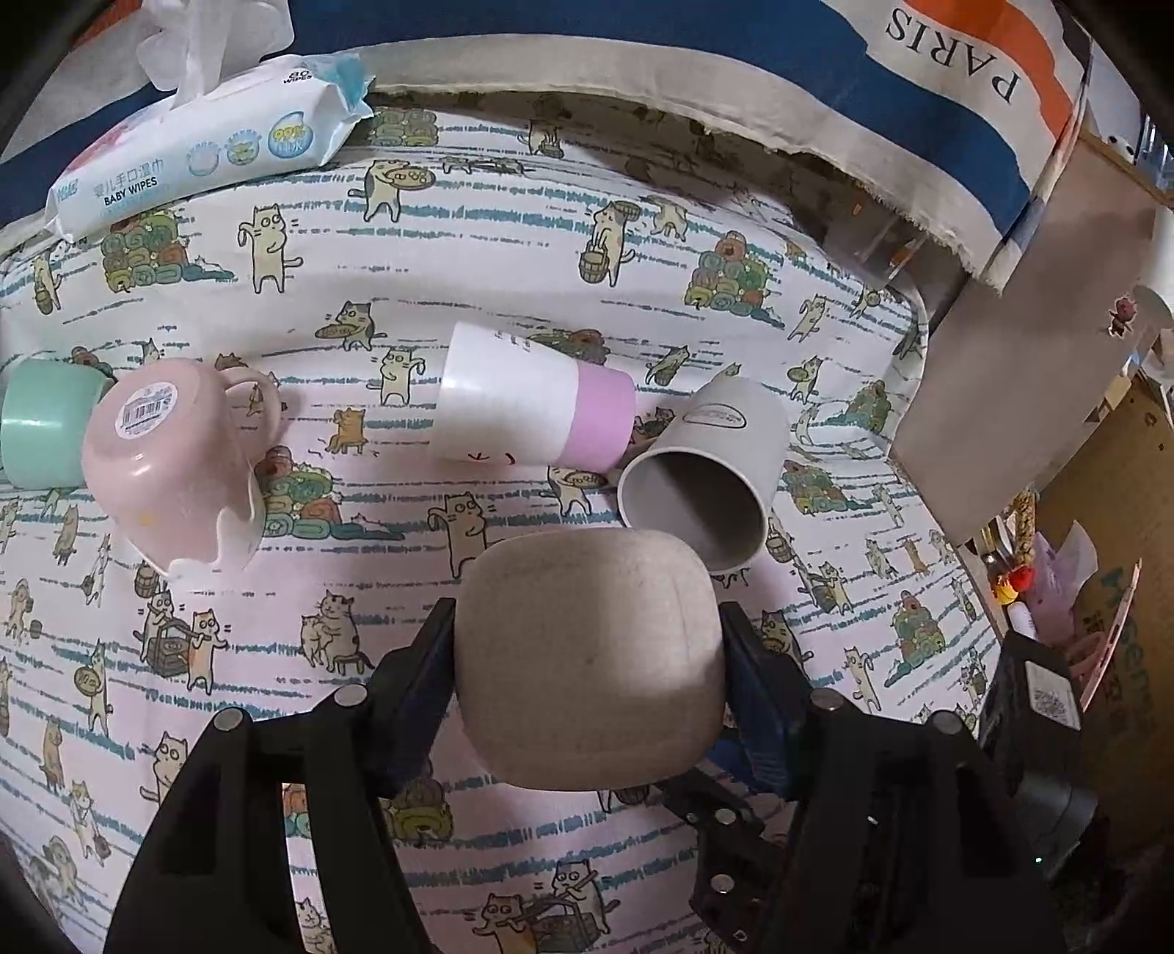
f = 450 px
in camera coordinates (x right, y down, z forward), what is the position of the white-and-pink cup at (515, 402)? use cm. -3.5, -4.4, 22.4
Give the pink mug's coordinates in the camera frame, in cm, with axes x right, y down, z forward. -16.7, 1.5, 14.9
